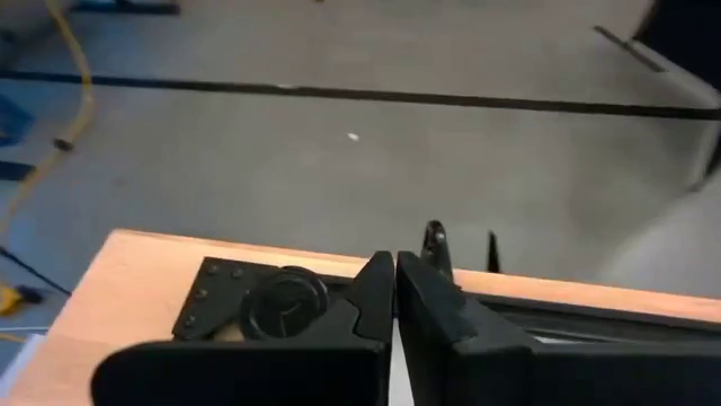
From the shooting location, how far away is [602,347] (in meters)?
0.035

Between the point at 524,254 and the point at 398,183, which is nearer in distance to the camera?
the point at 524,254

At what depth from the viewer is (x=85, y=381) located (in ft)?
0.834

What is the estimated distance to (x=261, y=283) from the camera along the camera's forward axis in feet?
0.867

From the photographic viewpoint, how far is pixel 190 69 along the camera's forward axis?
2.019m

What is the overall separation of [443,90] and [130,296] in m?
1.719

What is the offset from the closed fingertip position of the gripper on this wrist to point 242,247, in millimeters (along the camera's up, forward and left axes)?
(-16, 197, 111)

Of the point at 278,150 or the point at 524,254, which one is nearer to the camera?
the point at 524,254

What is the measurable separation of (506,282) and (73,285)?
1551 millimetres

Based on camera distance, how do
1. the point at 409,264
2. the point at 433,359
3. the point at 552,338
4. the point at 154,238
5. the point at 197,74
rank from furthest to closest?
the point at 197,74 > the point at 154,238 > the point at 552,338 > the point at 409,264 > the point at 433,359

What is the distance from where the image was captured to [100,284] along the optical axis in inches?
11.83

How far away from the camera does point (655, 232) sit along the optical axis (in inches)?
50.08

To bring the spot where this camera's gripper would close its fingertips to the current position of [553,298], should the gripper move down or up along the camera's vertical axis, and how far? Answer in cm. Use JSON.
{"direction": "down", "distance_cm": 4.7}

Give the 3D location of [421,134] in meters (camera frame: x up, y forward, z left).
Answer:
(0.315, 1.611, -0.260)

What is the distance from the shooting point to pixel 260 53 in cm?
206.4

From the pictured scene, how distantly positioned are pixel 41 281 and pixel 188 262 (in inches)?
57.15

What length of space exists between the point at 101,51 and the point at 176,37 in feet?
1.459

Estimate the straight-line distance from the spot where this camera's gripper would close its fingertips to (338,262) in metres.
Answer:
0.184

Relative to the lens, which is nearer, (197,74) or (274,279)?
(274,279)

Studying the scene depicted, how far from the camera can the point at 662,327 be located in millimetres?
246

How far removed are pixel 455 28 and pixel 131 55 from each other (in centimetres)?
191.4

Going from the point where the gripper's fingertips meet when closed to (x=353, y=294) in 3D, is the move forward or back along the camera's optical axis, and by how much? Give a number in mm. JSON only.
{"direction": "back", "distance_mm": 34}

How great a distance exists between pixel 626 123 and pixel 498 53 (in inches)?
28.37

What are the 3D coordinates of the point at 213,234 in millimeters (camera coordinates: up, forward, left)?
(-105, 1378, 565)

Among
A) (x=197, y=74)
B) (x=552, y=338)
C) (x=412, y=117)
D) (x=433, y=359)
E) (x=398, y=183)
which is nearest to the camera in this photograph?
(x=433, y=359)

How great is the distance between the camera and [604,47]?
1924 mm

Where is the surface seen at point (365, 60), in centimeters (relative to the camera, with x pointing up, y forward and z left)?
(78.6, 196.2, -1.4)
